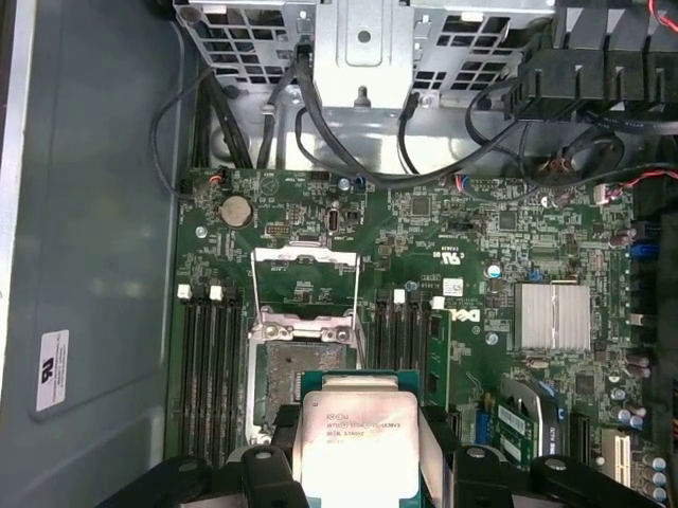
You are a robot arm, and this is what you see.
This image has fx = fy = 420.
nearest pick (the surface at x=18, y=196, the motherboard seen at x=477, y=275): The surface at x=18, y=196.
the surface at x=618, y=259 distance from viewpoint: 10.9 inches.
more distant of the surface at x=209, y=198 / the surface at x=198, y=23: The surface at x=209, y=198.
camera range to the surface at x=644, y=158: 11.0 inches.
